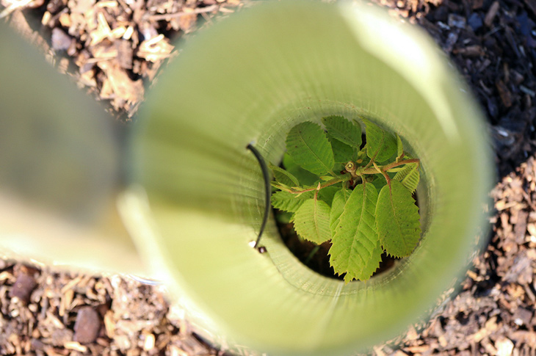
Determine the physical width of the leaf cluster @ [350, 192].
Probably around 89 mm.

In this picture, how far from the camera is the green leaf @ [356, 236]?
Looks like 292 mm.

